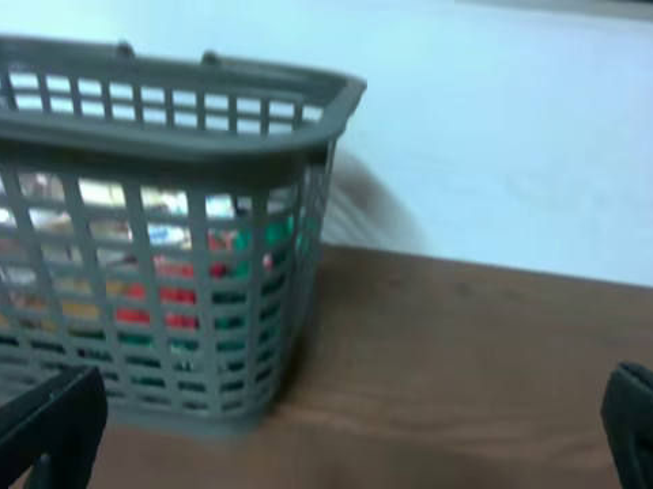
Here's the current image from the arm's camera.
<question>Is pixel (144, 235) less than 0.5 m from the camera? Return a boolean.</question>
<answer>True</answer>
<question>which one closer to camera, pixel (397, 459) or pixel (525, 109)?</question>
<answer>Pixel (397, 459).</answer>
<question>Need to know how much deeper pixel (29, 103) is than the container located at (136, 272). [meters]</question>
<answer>Approximately 0.234 m.</answer>
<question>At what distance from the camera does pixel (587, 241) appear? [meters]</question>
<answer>Approximately 0.634 m.</answer>
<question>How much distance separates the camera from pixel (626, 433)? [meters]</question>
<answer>Approximately 0.083 m.</answer>
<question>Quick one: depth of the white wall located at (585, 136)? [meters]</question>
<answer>Approximately 0.566 m.</answer>
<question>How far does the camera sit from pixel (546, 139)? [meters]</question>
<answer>Approximately 0.578 m.</answer>
